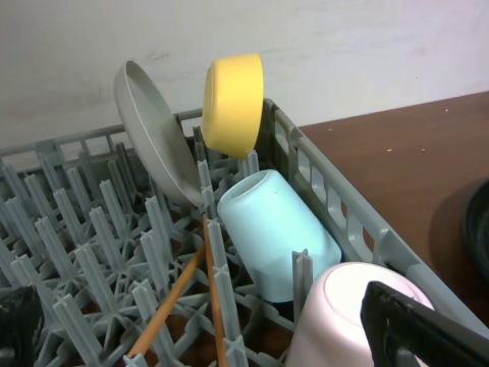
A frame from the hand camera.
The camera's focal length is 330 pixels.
**Question:** Does the direction the gripper faces take it within 4.5 cm of the yellow bowl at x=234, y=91? Yes or no?
**Answer:** Yes

**Question:** How far in front of the end effector tip, along its axis, is the yellow bowl? Answer in centimeters.
**Answer:** 26.6 cm

